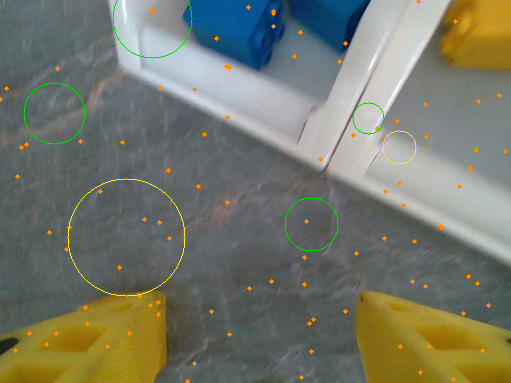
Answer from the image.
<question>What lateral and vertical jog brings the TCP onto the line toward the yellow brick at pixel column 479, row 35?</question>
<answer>97mm to the right, 74mm up</answer>
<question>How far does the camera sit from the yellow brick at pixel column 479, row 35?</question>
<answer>About 136mm</answer>
